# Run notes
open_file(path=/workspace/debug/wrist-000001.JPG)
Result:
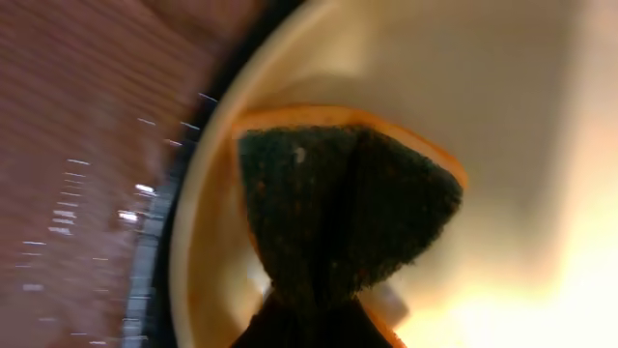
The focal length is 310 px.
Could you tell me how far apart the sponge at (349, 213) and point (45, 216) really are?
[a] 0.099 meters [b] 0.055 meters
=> a
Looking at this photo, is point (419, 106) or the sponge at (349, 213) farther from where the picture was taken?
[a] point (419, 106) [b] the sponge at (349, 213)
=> a
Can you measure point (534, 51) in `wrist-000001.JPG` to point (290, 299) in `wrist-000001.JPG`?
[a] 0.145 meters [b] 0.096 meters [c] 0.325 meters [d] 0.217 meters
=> b
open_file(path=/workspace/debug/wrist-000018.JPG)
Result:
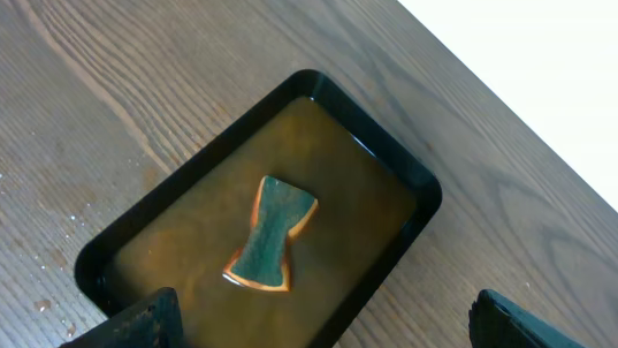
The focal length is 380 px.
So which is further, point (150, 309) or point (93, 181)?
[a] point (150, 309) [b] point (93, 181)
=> b
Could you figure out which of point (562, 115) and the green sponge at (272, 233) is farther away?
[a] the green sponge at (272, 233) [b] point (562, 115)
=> b
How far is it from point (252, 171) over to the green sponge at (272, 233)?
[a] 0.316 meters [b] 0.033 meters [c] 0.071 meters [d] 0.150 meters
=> c
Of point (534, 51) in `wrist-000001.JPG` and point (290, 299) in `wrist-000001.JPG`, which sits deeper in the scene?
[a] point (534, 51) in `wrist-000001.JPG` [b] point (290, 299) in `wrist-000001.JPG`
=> a
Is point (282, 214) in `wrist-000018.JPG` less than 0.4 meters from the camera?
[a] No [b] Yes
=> b
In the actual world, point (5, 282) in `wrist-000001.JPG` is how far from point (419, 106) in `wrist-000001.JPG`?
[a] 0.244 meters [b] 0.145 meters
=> b
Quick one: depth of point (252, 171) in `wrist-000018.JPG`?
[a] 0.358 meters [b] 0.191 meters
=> a
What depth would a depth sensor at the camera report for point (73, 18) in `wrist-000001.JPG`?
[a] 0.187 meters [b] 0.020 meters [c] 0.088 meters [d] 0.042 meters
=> c
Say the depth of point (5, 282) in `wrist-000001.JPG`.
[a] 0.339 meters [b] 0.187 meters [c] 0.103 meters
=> c
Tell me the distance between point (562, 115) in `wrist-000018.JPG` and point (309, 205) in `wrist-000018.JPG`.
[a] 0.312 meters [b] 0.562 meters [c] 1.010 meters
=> a
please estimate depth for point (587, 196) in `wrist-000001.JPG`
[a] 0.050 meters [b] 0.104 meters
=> b
